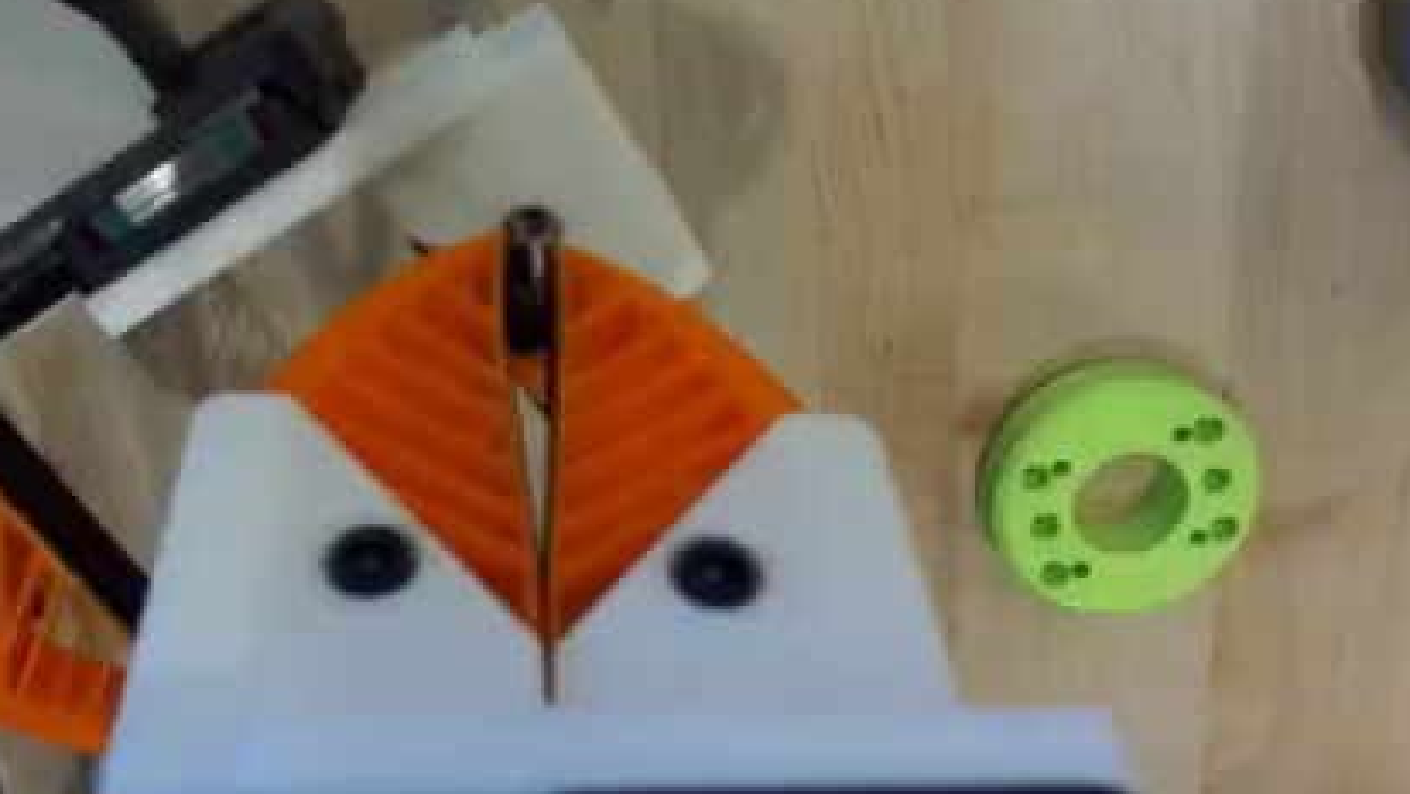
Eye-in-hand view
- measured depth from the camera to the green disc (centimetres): 41.8
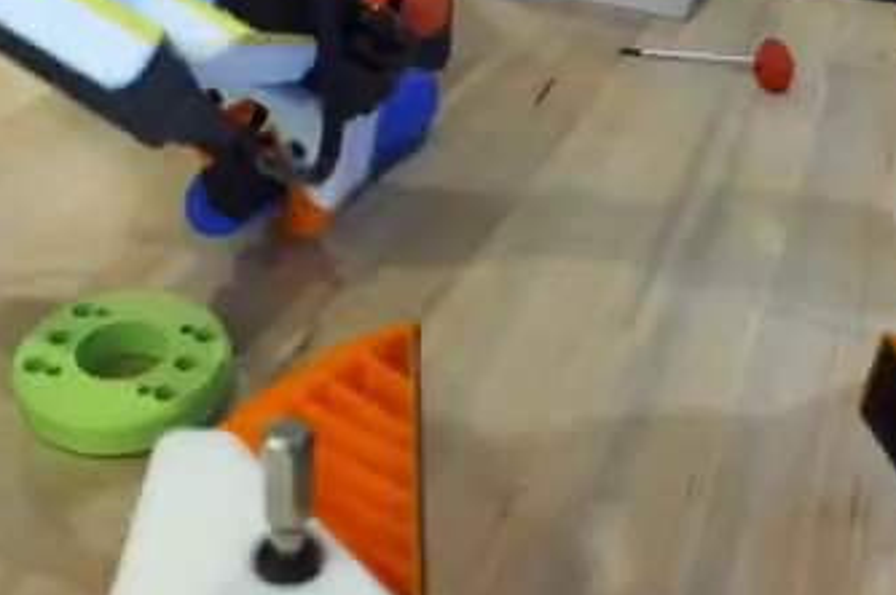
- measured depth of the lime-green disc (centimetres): 42.3
